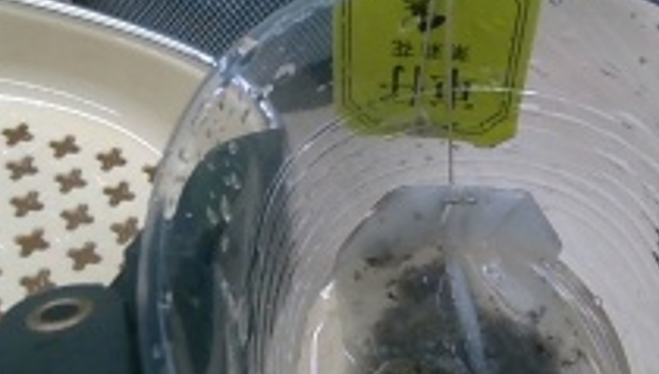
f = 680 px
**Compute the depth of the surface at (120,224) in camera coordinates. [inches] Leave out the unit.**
6.9

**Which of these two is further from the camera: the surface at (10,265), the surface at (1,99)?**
surface at (1,99)

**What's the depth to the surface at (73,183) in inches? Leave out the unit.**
7.2

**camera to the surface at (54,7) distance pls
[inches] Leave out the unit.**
7.1

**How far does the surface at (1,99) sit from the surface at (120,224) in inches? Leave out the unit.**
2.0

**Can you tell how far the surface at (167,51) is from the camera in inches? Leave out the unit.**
7.0

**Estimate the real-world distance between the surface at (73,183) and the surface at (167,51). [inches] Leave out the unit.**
1.6

